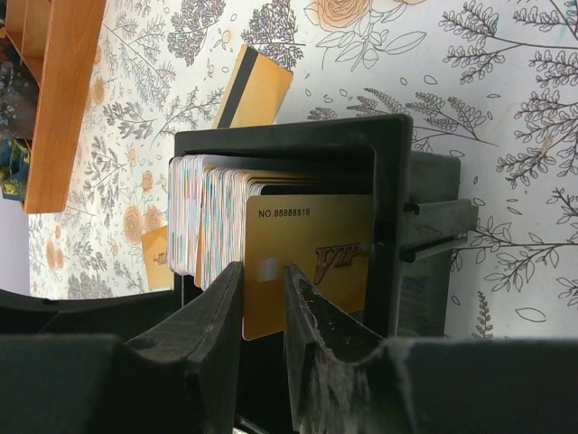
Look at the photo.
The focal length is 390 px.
> How much distance separates the camera from the spot at (x=69, y=254) in millimeters?
around 515 millimetres
> When you look at this picture and think about how far things are from the camera, which would you say is nearer, the spot at (x=363, y=111) or the spot at (x=242, y=171)?
the spot at (x=242, y=171)
> Find the depth of the spot at (x=144, y=276). Report lengths in millimeters.
around 377 millimetres
> whats closer to the camera the spot at (x=245, y=307) or the spot at (x=58, y=24)
the spot at (x=245, y=307)
> I'd like to know the distance between the spot at (x=363, y=111) and the spot at (x=58, y=24). Report lengths in millimeters.
around 351 millimetres
> Could you work out the distance between the spot at (x=147, y=178) and the spot at (x=69, y=254) in millimeters?
around 244 millimetres
> How far is the spot at (x=147, y=178) from where the picture was taken in millimeters?
around 361 millimetres
